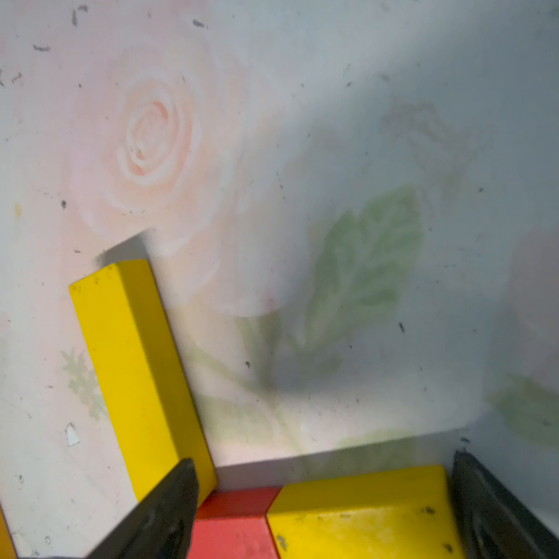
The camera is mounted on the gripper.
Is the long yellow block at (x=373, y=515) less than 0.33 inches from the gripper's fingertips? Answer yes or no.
No.
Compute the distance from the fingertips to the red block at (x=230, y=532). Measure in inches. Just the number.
1.8
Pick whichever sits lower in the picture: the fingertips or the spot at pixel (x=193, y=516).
The spot at pixel (x=193, y=516).
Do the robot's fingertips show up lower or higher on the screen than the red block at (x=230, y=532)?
Higher.
